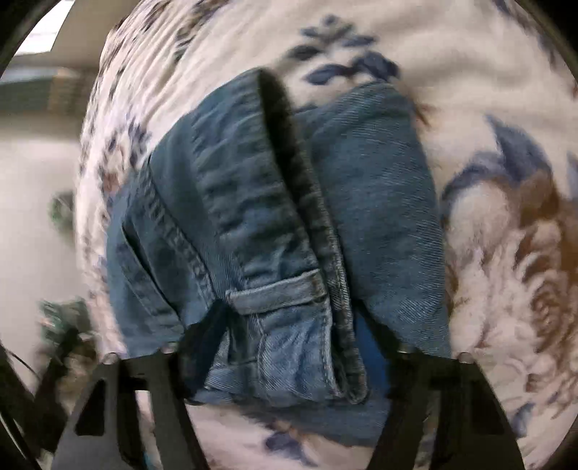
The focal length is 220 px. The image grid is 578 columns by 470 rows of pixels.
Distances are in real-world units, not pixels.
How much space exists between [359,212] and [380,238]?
0.01 m

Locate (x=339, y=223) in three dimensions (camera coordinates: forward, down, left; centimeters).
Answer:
(9.2, -0.9, -2.2)

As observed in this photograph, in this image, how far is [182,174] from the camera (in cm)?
10.6

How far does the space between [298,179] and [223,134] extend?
0.04 metres

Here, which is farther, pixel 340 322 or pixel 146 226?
pixel 146 226

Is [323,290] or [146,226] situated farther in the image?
[146,226]

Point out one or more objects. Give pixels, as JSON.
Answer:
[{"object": "pants", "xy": [260, 224]}]

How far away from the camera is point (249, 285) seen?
0.330ft

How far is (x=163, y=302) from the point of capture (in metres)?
0.14

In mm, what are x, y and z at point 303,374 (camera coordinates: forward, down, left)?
(88, 58, -7)

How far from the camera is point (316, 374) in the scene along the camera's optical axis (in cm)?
8.6

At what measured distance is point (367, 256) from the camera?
92mm

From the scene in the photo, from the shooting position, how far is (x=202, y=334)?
8.2cm

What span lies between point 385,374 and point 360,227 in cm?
5.8

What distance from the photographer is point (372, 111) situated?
81 millimetres

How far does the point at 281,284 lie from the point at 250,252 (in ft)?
0.07

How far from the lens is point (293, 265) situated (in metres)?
0.09
